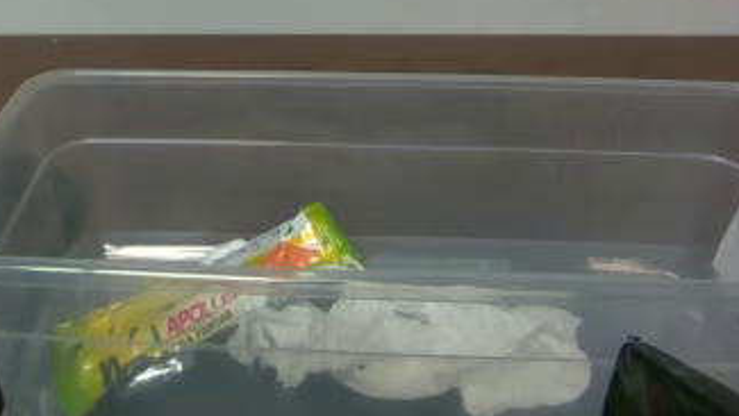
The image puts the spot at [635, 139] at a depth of 344 mm.
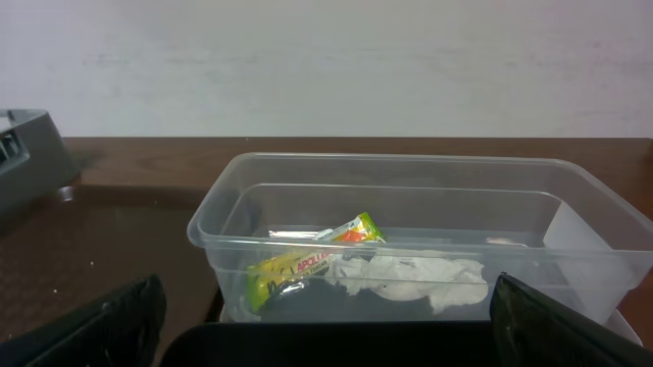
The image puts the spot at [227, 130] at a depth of 634 mm.
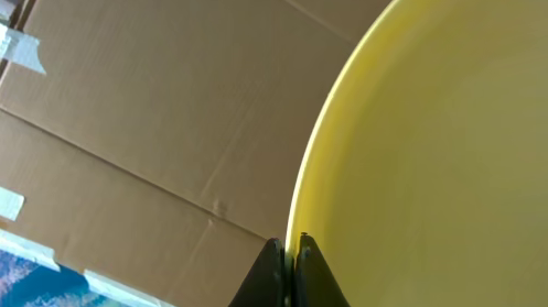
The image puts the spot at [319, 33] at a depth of 591 mm.
